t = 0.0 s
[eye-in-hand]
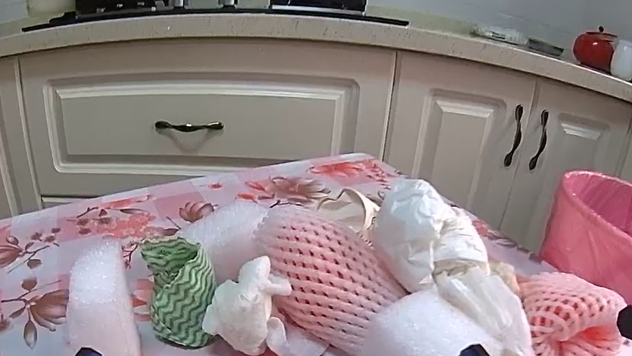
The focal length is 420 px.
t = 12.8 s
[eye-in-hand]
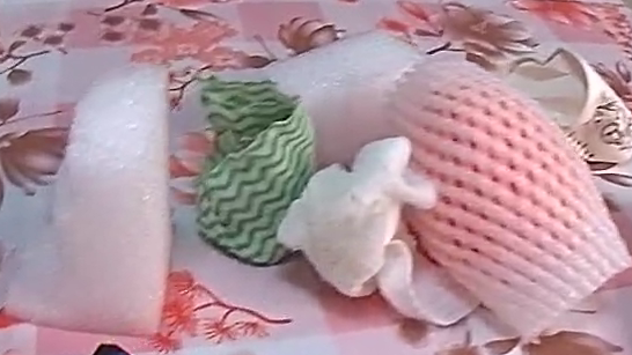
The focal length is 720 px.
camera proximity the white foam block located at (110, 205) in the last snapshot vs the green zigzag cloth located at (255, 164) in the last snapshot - the white foam block
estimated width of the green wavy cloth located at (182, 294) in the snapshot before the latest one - 43 mm
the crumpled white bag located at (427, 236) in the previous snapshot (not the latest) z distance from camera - 248 mm
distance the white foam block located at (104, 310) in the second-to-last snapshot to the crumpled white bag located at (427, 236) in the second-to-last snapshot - 192 mm
